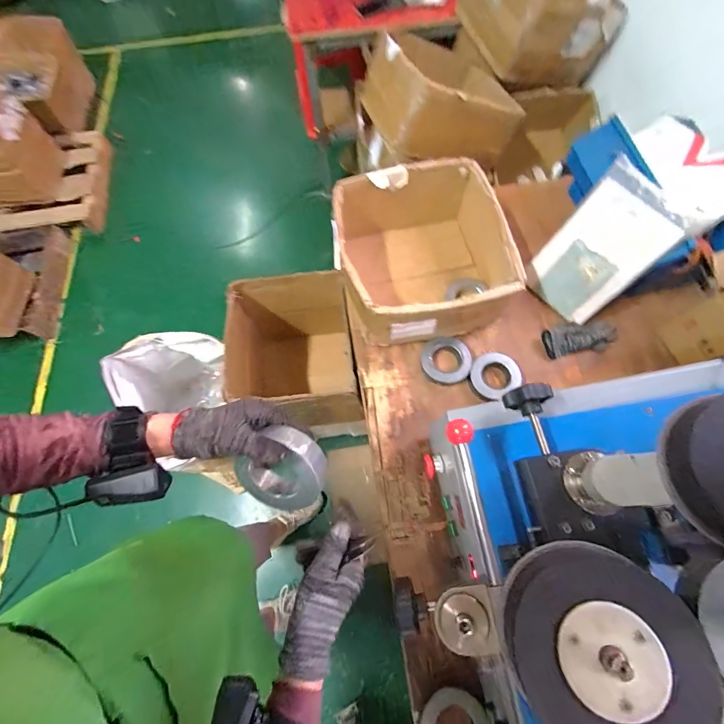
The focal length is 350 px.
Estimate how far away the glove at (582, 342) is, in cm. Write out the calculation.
Edge pixels: (542, 345), (615, 330)
Real span ≈ 16.6 cm
Span in the image = √((615 − 542)² + (345 − 330)²) = 75 px
Distance = focal length × real span / span in the image = 350 × 16.6 / 75 = 77.5 cm
